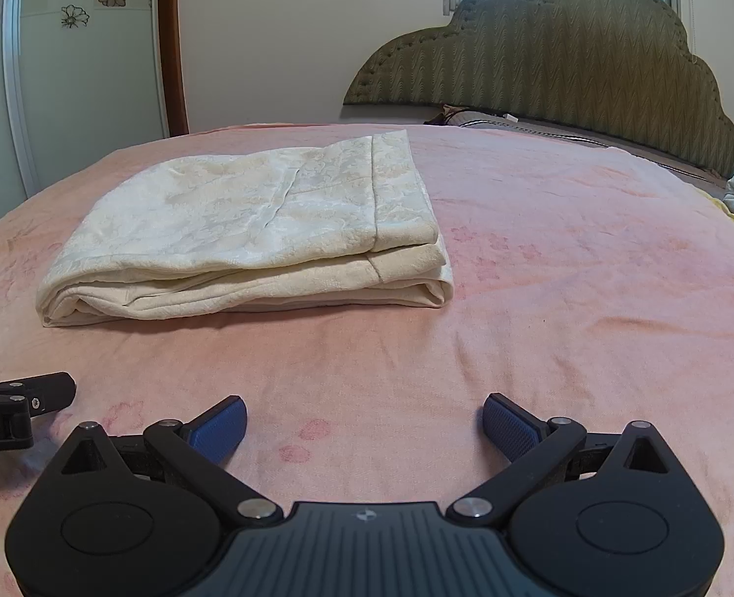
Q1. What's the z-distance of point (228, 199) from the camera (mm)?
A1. About 267 millimeters

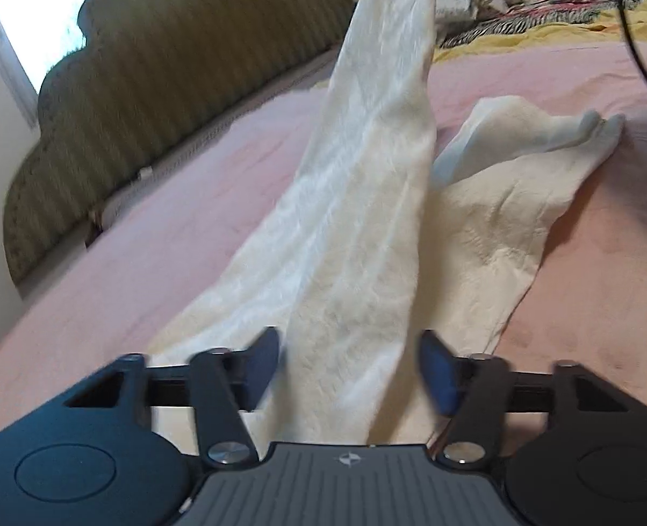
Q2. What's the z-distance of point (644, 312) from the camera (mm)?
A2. About 109 millimeters

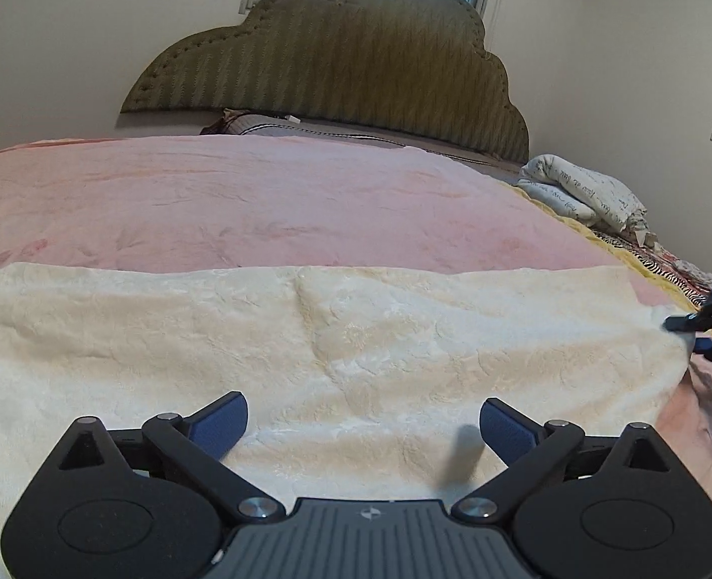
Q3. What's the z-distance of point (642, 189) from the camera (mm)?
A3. About 1498 millimeters

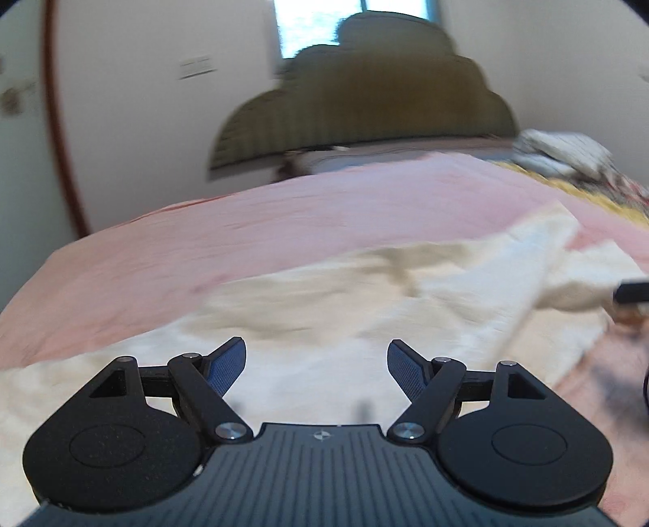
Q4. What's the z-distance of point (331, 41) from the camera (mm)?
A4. About 1240 millimeters

